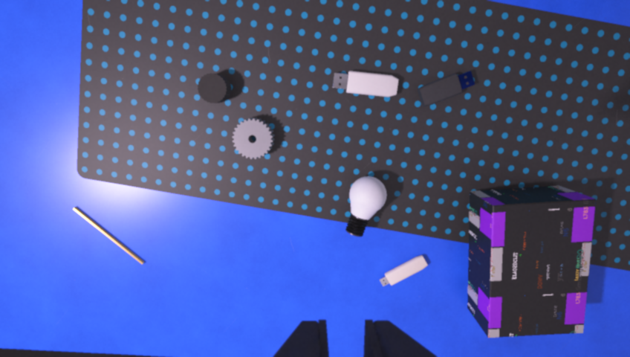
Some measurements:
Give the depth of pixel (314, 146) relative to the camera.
32.3 centimetres.
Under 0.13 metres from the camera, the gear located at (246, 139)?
No.
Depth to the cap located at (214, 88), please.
29.7 centimetres.
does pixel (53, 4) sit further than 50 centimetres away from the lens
No.
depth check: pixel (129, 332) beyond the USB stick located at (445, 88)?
Yes.
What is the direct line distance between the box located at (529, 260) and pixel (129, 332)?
37.3 centimetres.
